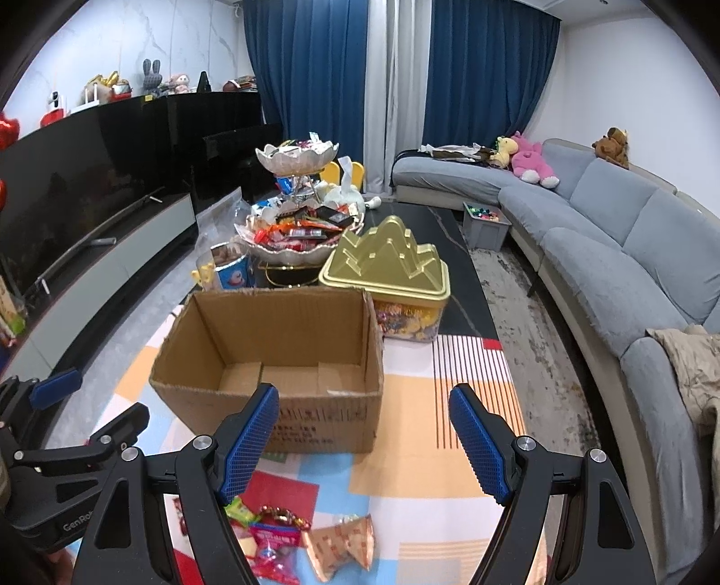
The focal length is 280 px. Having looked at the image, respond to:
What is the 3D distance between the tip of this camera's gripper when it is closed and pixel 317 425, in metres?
0.146

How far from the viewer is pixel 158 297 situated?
3.974 feet

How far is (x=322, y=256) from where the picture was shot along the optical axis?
1.691ft

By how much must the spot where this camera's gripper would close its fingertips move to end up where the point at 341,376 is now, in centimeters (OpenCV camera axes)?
(-3.4, 6.0, 26.6)

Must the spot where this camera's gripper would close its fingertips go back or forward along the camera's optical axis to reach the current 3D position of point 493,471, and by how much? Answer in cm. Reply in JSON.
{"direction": "back", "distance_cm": 6.7}

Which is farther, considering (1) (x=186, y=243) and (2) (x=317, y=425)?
(1) (x=186, y=243)

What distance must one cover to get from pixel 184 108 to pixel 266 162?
5.162 ft

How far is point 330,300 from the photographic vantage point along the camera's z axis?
0.334 meters

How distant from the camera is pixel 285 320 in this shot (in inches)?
13.73

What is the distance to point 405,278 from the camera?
41.0 cm

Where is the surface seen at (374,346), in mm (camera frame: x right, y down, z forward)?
(10, 36, 274)

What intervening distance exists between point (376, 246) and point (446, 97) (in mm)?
2448

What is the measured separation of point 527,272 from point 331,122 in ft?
6.735

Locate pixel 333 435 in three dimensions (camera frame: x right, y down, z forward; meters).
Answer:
(-0.031, 0.130, 0.266)

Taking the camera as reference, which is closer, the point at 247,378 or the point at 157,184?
the point at 247,378

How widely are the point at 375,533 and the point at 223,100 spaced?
8.576ft

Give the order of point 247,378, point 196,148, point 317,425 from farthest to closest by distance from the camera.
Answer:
point 196,148 > point 247,378 > point 317,425

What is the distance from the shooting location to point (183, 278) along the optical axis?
4.418 feet

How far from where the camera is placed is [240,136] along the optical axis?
5.218 feet

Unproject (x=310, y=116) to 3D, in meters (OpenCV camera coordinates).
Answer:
(-0.488, -1.770, 2.058)

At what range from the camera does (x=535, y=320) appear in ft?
3.659

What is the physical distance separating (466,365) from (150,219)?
1.592 metres

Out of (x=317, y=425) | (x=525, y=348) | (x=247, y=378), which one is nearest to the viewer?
(x=317, y=425)

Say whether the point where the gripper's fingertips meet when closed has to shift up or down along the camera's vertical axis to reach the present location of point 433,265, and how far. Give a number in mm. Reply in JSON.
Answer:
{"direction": "up", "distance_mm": 104}

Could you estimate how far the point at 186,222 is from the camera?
1.435 m

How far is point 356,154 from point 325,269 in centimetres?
228.8

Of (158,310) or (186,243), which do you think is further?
(186,243)
